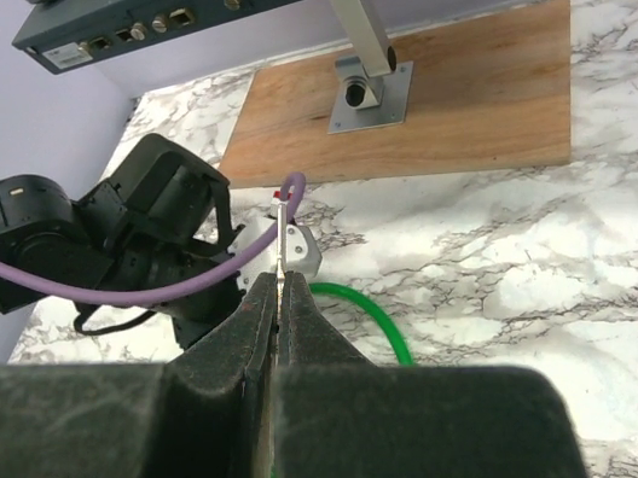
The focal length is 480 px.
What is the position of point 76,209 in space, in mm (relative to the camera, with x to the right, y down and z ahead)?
(-175, -21, 335)

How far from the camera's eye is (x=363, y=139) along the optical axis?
1.861 feet

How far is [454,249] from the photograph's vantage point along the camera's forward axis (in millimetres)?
460

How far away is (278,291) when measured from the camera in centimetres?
12.6

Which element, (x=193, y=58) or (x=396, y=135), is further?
(x=193, y=58)

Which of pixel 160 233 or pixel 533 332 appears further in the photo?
pixel 533 332

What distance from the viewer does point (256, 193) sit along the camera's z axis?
2.059ft

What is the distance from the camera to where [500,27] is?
1.817 feet

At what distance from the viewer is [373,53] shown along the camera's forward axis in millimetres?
509

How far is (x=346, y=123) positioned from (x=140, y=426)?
58.0 centimetres

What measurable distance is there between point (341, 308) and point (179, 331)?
0.16 meters

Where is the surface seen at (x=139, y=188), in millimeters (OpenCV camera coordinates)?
(-123, -34, 319)

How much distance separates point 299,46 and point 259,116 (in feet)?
0.49

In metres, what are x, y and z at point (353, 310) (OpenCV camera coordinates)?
(0.034, 0.072, 0.480)

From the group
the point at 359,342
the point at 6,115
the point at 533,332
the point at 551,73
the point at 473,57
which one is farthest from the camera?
the point at 6,115

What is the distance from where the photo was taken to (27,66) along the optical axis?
780mm

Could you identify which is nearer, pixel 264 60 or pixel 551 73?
pixel 551 73

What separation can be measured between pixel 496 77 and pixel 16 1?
78.1 cm

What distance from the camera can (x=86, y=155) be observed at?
2.878 ft

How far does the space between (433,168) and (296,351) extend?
451mm

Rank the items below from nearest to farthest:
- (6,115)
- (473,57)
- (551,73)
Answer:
1. (551,73)
2. (473,57)
3. (6,115)

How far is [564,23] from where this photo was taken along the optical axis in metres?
0.51

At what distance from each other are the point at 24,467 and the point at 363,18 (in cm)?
50.1
